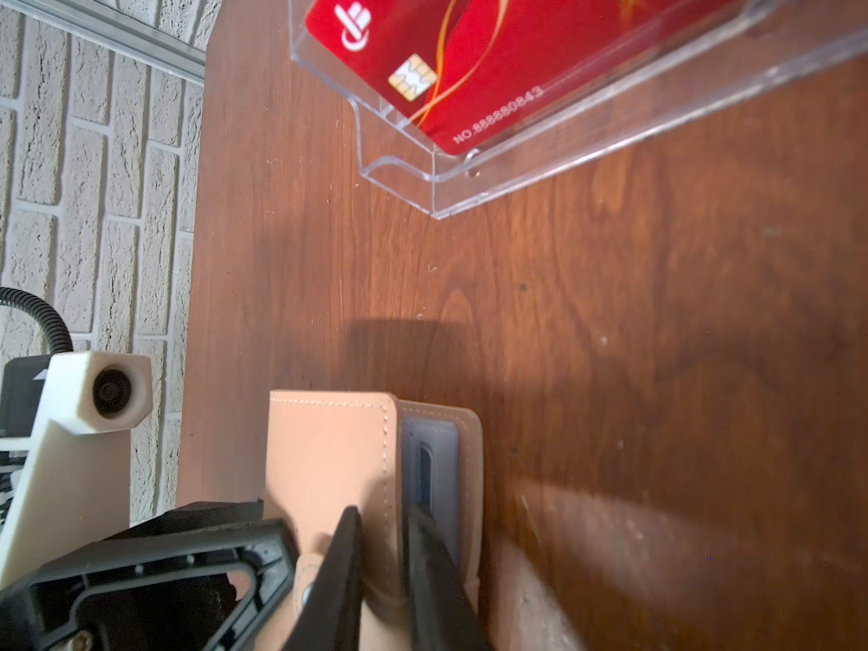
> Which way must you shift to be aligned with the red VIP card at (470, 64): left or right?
Hmm, right.
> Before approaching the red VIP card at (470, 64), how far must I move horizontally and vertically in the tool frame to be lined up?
Shift 0.017 m right and 0.099 m up.
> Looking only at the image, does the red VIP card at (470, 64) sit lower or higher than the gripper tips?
In the image, the red VIP card at (470, 64) appears higher than the gripper tips.
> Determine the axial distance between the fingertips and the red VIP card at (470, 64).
Approximately 0.035 m.
